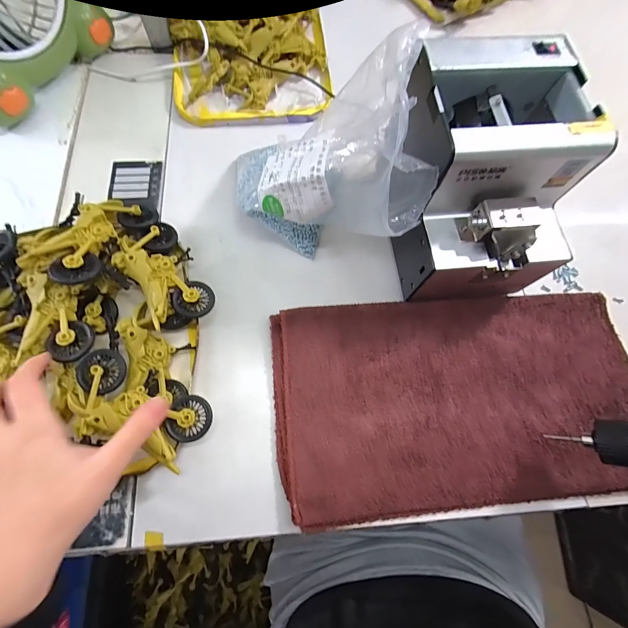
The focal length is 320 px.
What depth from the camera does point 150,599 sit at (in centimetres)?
71.5

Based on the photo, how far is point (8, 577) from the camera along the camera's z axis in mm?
165

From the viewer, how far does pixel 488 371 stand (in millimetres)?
319

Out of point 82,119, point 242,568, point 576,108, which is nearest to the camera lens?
point 576,108

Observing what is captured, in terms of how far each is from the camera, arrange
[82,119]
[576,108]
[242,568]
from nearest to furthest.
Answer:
[576,108]
[82,119]
[242,568]

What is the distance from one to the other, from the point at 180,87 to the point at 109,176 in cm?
15.4

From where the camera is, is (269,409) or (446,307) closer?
(269,409)

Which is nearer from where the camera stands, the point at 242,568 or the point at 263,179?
the point at 263,179

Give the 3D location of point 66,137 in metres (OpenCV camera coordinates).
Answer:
(-0.300, -0.214, 0.385)

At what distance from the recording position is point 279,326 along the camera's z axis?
31.6cm

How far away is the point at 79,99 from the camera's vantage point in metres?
0.405

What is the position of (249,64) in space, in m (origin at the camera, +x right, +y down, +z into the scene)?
(-0.082, -0.314, 0.406)

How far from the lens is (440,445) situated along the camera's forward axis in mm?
294

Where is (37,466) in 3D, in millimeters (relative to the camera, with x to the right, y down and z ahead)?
(-171, 95, 193)

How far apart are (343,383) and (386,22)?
0.570 meters

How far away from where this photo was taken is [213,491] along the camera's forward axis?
0.917 feet

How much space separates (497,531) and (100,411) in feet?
1.607

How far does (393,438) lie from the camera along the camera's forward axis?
29.3 centimetres

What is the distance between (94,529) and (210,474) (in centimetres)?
9.8

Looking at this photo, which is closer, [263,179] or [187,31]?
[263,179]

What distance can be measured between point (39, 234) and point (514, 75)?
45.6 cm

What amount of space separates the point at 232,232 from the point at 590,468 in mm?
419

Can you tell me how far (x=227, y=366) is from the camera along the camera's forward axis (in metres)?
0.313
